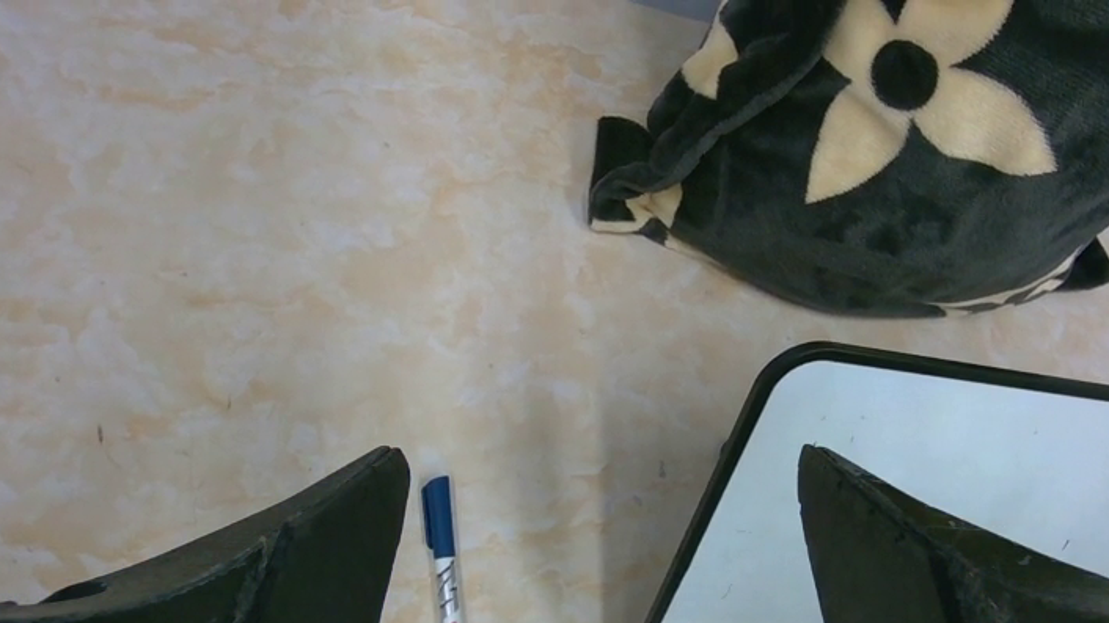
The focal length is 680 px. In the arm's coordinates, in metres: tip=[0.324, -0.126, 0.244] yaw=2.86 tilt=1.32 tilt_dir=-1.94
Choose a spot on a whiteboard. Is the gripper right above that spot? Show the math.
Whiteboard: at (1105, 479)
Spot straight below the gripper: (460, 593)
Offset right in the picture ≈ 0.264 m
Offset up in the picture ≈ 0.041 m
Picture right, in the arm's axes = (cos(yaw), sin(yaw)) = (cos(2.86), sin(2.86)) = (-0.961, 0.278)
Picture up, in the arm's axes = (-sin(yaw), cos(yaw)) = (-0.278, -0.961)
Move = offset right * picture right + offset up * picture up = 0.264 * (-0.961, 0.278) + 0.041 * (-0.278, -0.961) = (-0.265, 0.034) m
New position = tip + move = (0.324, -0.126) + (-0.265, 0.034) = (0.059, -0.092) m
Length of the move = sqrt((-0.265)^2 + 0.034^2) = 0.267 m
Lined up (within 0.02 m)? 0.267 >= 0.02, so no
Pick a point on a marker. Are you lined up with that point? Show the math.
Marker: at (439, 518)
Spot straight below the gripper: (460, 593)
Offset right in the picture ≈ -0.014 m
Offset up in the picture ≈ 0.035 m
Picture right, in the arm's axes = (cos(yaw), sin(yaw)) = (cos(2.86), sin(2.86)) = (-0.961, 0.278)
Picture up, in the arm's axes = (-sin(yaw), cos(yaw)) = (-0.278, -0.961)
Move = offset right * picture right + offset up * picture up = -0.014 * (-0.961, 0.278) + 0.035 * (-0.278, -0.961) = (0.004, -0.038) m
New position = tip + move = (0.324, -0.126) + (0.004, -0.038) = (0.328, -0.164) m
Length of the move = sqrt(0.004^2 + (-0.038)^2) = 0.038 m
Lined up (within 0.02 m)? 0.038 >= 0.02, so no
